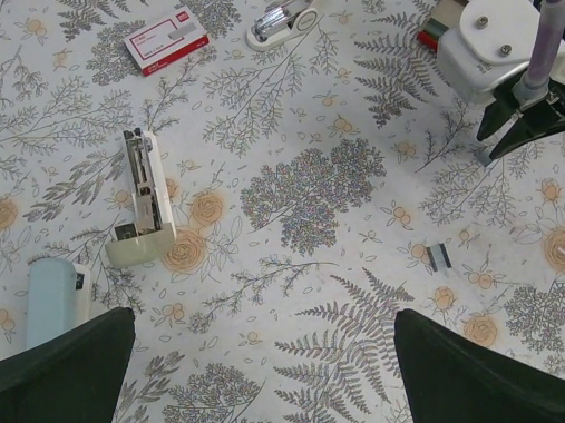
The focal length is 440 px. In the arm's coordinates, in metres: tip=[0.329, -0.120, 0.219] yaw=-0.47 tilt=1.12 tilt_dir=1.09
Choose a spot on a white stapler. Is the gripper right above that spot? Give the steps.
White stapler: at (290, 17)
Where the gripper would land: (261, 348)
Offset right in the image ~ 0.024 m
Offset up in the image ~ 0.293 m
Image right, in the arm's axes = (cos(yaw), sin(yaw)) = (cos(-0.47), sin(-0.47)) = (0.892, -0.453)
Image up, in the arm's axes = (-sin(yaw), cos(yaw)) = (0.453, 0.892)
Move = offset right * image right + offset up * image up = 0.024 * (0.892, -0.453) + 0.293 * (0.453, 0.892) = (0.154, 0.250) m
Target = tip + move = (0.329, -0.120) + (0.154, 0.250) = (0.483, 0.130) m
Length of the move = sqrt(0.154**2 + 0.250**2) = 0.294 m
Lined up (within 0.02 m)? 0.294 >= 0.02, so no
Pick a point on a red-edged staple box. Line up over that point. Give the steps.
Red-edged staple box: at (174, 35)
Where the gripper would land: (261, 348)
Offset right in the image ~ -0.081 m
Offset up in the image ~ 0.276 m
Image right, in the arm's axes = (cos(yaw), sin(yaw)) = (cos(-0.47), sin(-0.47)) = (0.892, -0.453)
Image up, in the arm's axes = (-sin(yaw), cos(yaw)) = (0.453, 0.892)
Move = offset right * image right + offset up * image up = -0.081 * (0.892, -0.453) + 0.276 * (0.453, 0.892) = (0.053, 0.283) m
Target = tip + move = (0.329, -0.120) + (0.053, 0.283) = (0.382, 0.163) m
Length of the move = sqrt(0.053**2 + 0.283**2) = 0.288 m
Already lined up (within 0.02 m)? 0.288 >= 0.02, so no
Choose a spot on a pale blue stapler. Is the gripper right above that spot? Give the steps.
Pale blue stapler: at (60, 284)
Where the gripper would land: (261, 348)
Offset right in the image ~ -0.146 m
Offset up in the image ~ 0.042 m
Image right, in the arm's axes = (cos(yaw), sin(yaw)) = (cos(-0.47), sin(-0.47)) = (0.892, -0.453)
Image up, in the arm's axes = (-sin(yaw), cos(yaw)) = (0.453, 0.892)
Move = offset right * image right + offset up * image up = -0.146 * (0.892, -0.453) + 0.042 * (0.453, 0.892) = (-0.111, 0.104) m
Target = tip + move = (0.329, -0.120) + (-0.111, 0.104) = (0.218, -0.016) m
Length of the move = sqrt((-0.111)**2 + 0.104**2) = 0.152 m
Lined up (within 0.02 m)? 0.152 >= 0.02, so no
